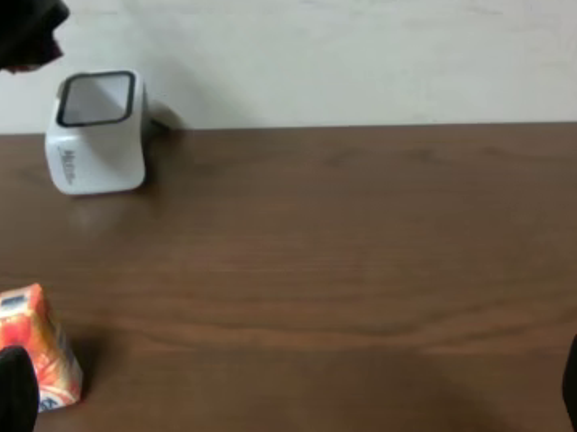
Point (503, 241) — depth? The distance from the camera to point (503, 241) is 15.9 inches.
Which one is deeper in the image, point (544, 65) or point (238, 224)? When point (238, 224) and point (544, 65) are compared by camera distance, the farther is point (544, 65).
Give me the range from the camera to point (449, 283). In this image, the depth of point (449, 283) is roughly 14.5 inches.
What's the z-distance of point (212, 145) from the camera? The camera is separated from point (212, 145) by 23.0 inches.
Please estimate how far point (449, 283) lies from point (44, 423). Straight-line distance, point (449, 283) to point (44, 423): 10.6 inches.
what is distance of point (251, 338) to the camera From the viewpoint of this photo, point (251, 338) is 13.2 inches away.
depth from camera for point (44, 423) Point (44, 423) appears at a camera distance of 11.5 inches.
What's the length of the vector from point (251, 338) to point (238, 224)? distance from point (251, 338) to point (238, 224) is roughly 5.3 inches
